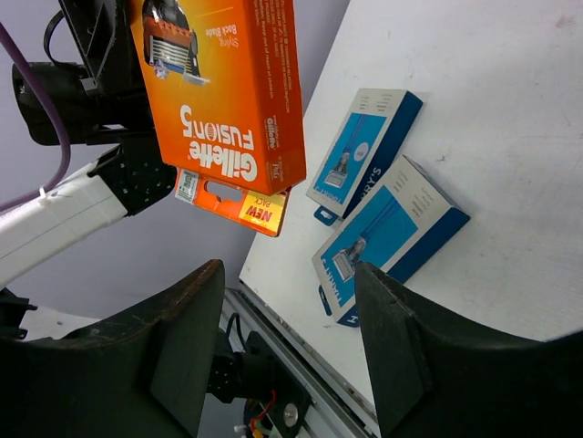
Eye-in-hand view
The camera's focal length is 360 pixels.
**how much to nudge the hand left or right for the orange pack at (219, 58)
I need it in centimeters. Answer in JSON. Count right as positive.**
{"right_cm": -2.6}

**tcp to the orange pack at (219, 58) along the approach axis, how far
I need it in centimeters. Answer in JSON.**
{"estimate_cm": 6.3}

